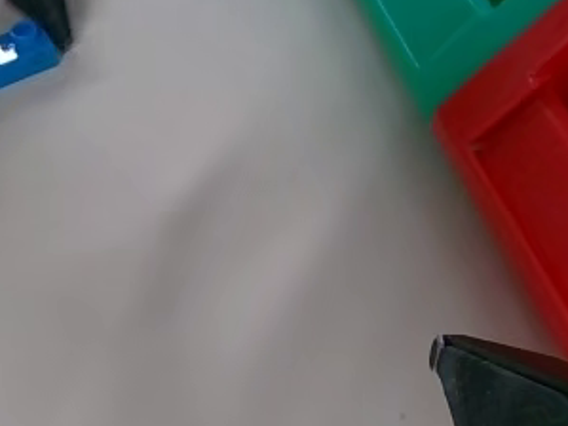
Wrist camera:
> Is the red bin @ 536,170 farther from the camera than the blue block @ 12,58, or is it the other way around?
The blue block
> The spot at pixel 392,0 is it farther from camera than the spot at pixel 483,177?
Yep
> Find out if the spot at pixel 276,132 is farther than 160 millimetres from the camera
Yep
